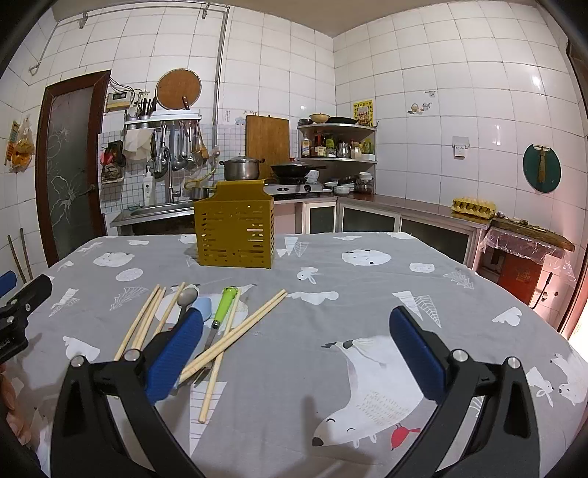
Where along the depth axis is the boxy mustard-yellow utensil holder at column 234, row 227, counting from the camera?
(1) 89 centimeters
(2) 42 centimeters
2
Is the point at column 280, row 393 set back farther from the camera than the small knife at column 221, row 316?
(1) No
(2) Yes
1
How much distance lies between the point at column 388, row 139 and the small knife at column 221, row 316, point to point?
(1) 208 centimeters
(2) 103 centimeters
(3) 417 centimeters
1
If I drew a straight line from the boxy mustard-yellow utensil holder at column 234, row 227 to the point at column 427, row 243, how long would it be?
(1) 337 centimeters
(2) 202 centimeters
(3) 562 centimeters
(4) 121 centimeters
4
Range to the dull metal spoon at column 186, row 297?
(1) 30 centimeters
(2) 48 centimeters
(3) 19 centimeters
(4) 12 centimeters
1
